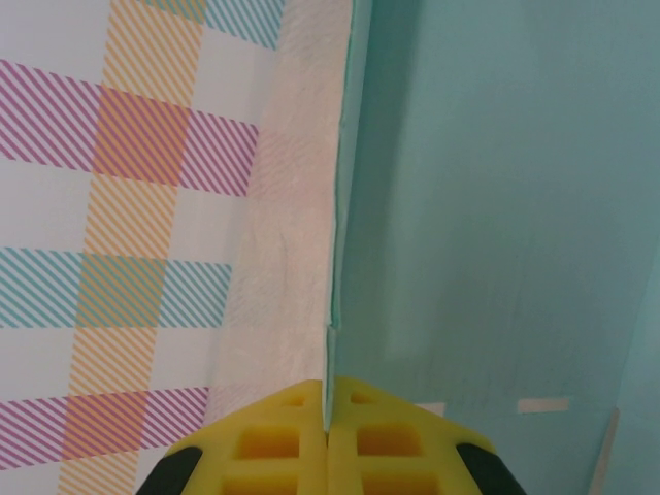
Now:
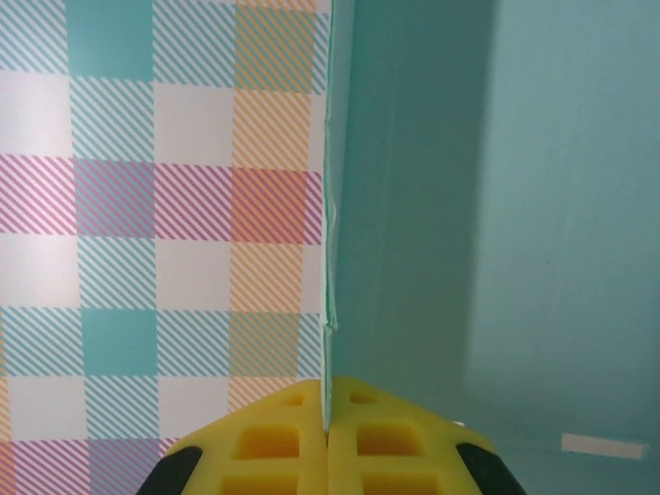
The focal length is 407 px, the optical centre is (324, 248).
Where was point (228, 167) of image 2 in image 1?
[96, 85]
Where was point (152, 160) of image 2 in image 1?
out of view
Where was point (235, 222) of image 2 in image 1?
[100, 151]
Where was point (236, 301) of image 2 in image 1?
[93, 242]
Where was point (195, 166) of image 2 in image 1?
[51, 74]
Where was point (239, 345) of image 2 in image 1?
[92, 292]
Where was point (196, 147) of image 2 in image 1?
[54, 51]
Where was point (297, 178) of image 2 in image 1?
[179, 114]
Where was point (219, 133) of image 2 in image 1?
[87, 41]
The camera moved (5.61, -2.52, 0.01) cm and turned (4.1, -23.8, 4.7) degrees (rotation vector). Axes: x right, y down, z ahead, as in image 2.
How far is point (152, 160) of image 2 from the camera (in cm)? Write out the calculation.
In image 1: out of view, so can't triangulate
Depth ≈ 46.0 cm
